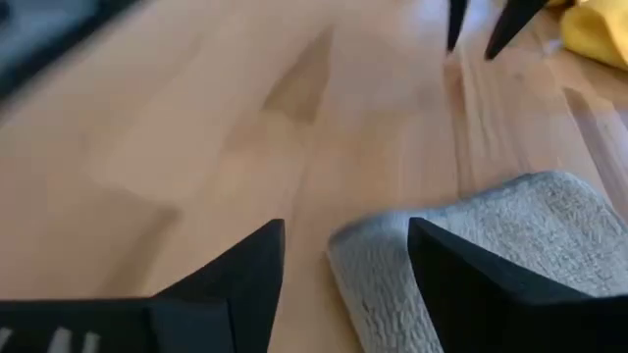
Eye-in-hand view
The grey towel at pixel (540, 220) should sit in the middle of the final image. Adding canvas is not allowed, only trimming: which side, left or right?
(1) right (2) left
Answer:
2
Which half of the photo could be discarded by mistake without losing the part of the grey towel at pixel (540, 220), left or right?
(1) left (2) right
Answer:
1
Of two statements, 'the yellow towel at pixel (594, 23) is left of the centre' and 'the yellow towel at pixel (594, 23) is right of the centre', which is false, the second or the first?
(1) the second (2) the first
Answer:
2
